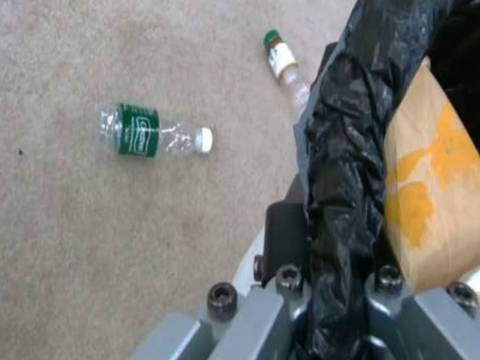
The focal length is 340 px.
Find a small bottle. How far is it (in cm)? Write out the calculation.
Pixel: (131, 129)
Edges: (99, 126), (212, 138)
Apparent span = sqrt((212 - 99)^2 + (138 - 126)^2) = 114 px
Actual span: about 17.3 cm
Depth = focal length * actual span / apparent span = 340 * 17.3 / 114 = 51.6 cm
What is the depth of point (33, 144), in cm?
47.7
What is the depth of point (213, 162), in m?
0.612
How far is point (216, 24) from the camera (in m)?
0.761
